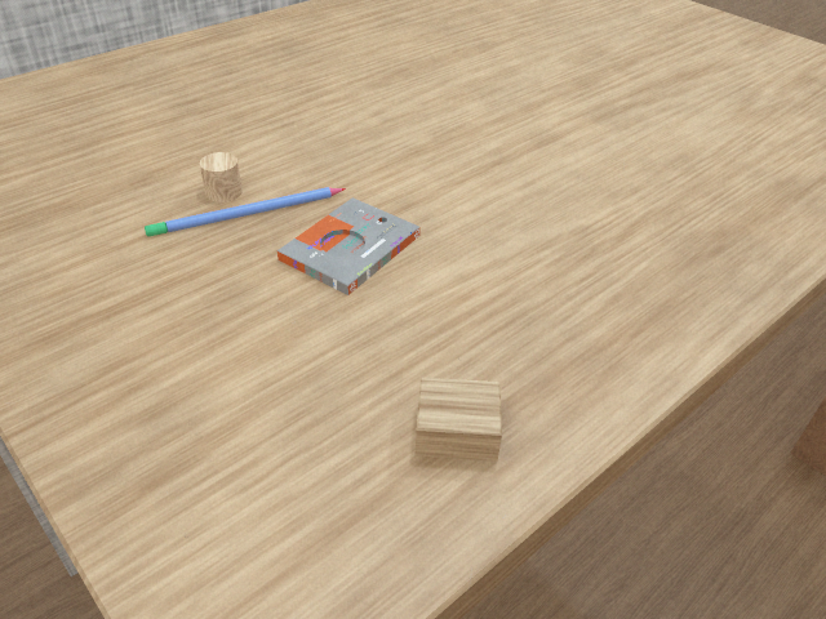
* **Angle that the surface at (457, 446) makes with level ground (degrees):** 90
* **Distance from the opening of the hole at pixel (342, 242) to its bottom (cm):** 0.4
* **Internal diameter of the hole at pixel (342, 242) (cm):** 3.0
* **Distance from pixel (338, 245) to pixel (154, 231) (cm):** 12.7
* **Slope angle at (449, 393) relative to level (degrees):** 0
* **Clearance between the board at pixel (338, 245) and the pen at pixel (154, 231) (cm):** 1.7
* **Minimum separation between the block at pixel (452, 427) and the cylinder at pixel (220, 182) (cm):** 23.6
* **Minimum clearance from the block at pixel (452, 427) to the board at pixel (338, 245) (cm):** 9.9
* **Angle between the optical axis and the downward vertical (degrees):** 48
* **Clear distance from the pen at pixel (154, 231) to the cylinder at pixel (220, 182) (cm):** 1.7
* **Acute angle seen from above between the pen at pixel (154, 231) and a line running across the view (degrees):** 24
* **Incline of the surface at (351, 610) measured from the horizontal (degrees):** 0
